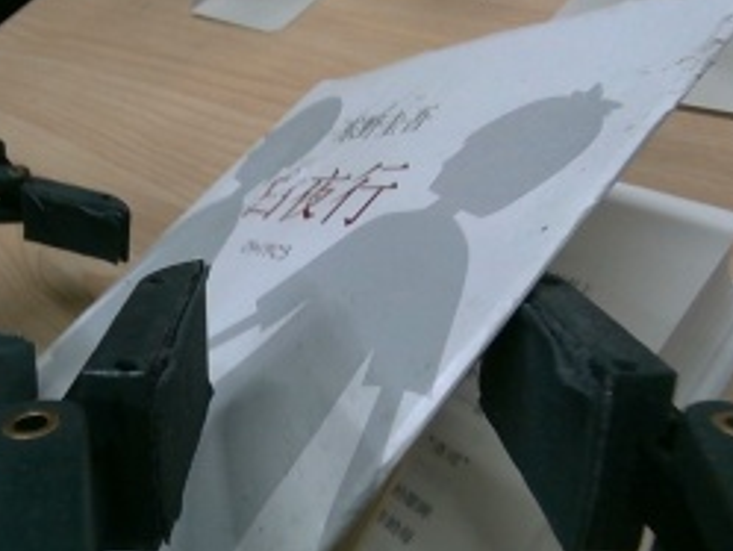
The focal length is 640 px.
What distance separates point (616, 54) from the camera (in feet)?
0.375

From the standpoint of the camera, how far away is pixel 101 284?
0.261 meters

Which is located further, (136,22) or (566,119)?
(136,22)

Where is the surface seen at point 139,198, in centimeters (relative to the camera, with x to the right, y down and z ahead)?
(-10.6, -3.6, 28.9)

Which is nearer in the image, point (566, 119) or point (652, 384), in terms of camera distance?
point (652, 384)

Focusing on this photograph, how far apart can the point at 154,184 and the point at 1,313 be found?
9.1cm

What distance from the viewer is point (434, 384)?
3.25 inches

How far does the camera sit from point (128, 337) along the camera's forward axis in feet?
0.248

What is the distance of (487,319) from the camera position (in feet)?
0.277

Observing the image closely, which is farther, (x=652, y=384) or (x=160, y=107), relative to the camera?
(x=160, y=107)

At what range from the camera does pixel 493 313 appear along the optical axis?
8.4 cm

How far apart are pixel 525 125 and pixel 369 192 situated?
4.3 centimetres

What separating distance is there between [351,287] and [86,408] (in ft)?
0.178

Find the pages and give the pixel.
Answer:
(643,269)

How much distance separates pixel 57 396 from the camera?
17.3 centimetres

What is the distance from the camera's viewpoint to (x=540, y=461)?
8.3cm

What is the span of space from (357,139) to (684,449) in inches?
5.11

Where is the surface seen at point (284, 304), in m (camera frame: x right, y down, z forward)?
(-0.017, 0.006, 0.128)
